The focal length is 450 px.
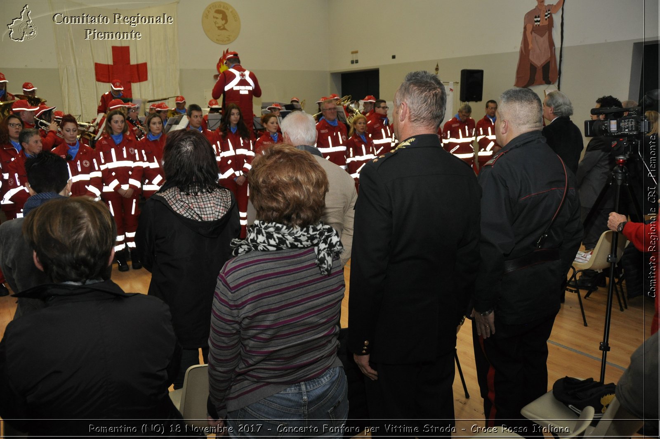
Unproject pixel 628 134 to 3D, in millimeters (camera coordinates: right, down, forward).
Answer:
(1753, -500, 2658)

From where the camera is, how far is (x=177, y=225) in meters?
2.25

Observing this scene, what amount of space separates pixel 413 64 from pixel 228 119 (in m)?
7.34

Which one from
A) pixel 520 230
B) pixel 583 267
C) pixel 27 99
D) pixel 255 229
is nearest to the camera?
pixel 255 229

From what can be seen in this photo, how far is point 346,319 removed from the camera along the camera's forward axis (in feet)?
13.4

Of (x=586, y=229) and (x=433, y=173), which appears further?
(x=586, y=229)

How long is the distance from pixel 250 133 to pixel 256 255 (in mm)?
5336

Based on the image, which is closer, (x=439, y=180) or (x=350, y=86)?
(x=439, y=180)

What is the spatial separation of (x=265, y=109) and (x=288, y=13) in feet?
20.6

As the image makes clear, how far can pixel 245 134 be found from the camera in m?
6.27

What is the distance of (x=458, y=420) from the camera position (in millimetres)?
2699

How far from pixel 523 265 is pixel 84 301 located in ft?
5.98

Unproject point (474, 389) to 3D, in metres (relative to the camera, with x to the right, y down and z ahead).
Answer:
(0.96, 1.13, 3.00)

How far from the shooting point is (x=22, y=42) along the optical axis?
10203mm

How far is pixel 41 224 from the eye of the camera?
1.24 metres

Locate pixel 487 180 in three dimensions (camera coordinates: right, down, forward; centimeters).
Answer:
(75, -19, 214)

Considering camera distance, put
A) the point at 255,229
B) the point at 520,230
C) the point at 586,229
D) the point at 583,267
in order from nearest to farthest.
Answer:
the point at 255,229
the point at 520,230
the point at 583,267
the point at 586,229

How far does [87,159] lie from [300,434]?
4.85m

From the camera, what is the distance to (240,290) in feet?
4.35

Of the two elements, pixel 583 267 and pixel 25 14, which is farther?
pixel 25 14

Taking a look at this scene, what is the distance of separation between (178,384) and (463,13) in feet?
34.7

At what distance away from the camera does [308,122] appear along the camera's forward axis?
2639 millimetres

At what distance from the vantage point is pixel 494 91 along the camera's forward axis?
33.8 ft
